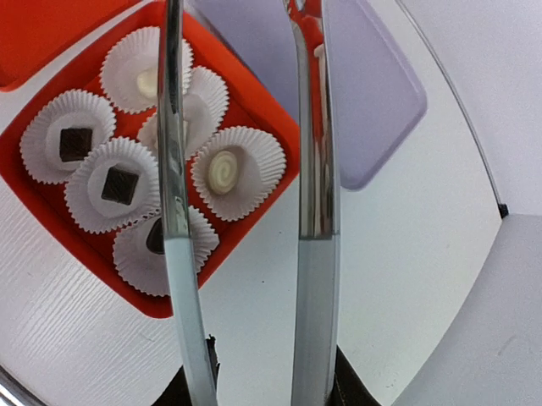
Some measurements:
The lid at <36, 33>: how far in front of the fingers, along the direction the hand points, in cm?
17.9 centimeters

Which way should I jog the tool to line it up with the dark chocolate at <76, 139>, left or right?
left

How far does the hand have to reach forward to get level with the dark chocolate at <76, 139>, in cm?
14.0 centimeters

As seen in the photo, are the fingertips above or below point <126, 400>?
above

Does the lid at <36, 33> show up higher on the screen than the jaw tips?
yes

